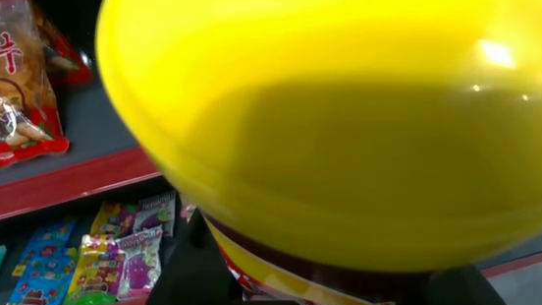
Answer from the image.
Work out which of the spot at (x=0, y=111) and the spot at (x=87, y=304) is closer to the camera.
(A) the spot at (x=0, y=111) (B) the spot at (x=87, y=304)

(A)

Tell me the distance from the viewpoint to the spot at (x=95, y=276).
(A) 33 centimetres (B) 68 centimetres

(B)

How far is the spot at (x=25, y=129) from me, looking through this camera?
(A) 35 centimetres (B) 17 centimetres

(A)

Quick one: depth of the spot at (x=58, y=119)?
(A) 64 centimetres (B) 39 centimetres (C) 24 centimetres (D) 15 centimetres

(B)

